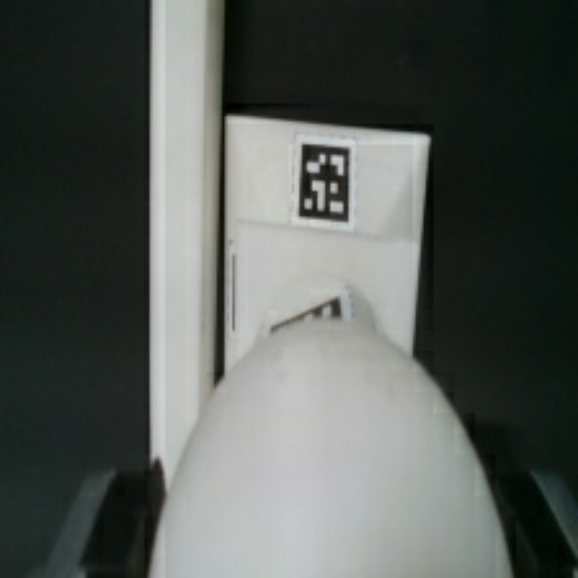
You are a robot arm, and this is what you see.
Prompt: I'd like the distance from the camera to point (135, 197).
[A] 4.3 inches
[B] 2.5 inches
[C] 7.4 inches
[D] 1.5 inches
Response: [C]

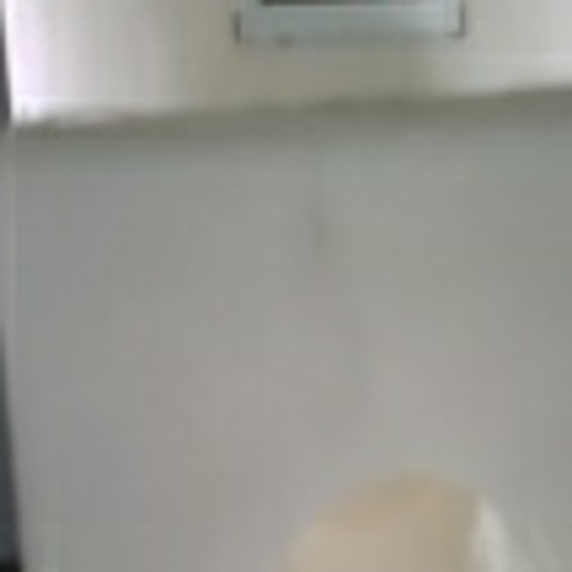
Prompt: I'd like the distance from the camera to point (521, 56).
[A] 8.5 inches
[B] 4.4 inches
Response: [B]

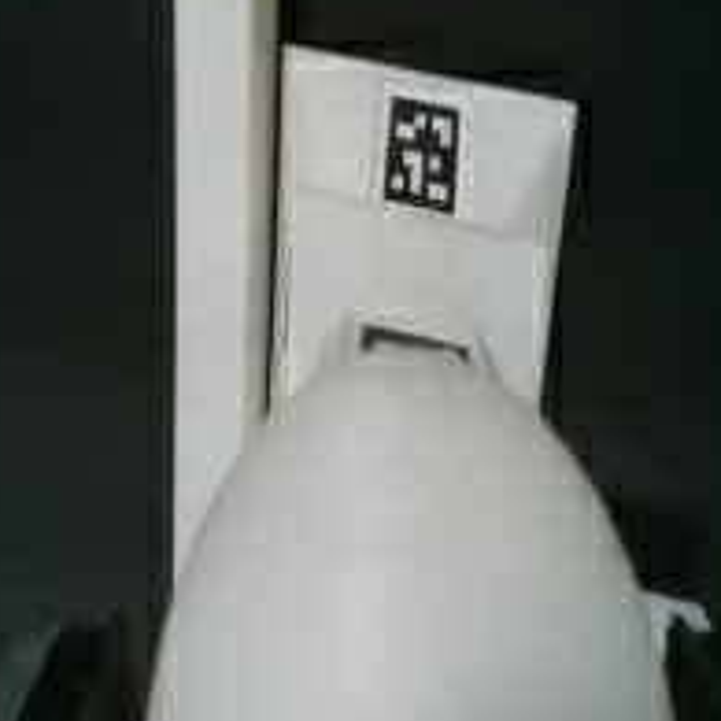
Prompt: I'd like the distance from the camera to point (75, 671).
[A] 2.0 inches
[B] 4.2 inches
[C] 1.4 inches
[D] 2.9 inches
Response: [D]

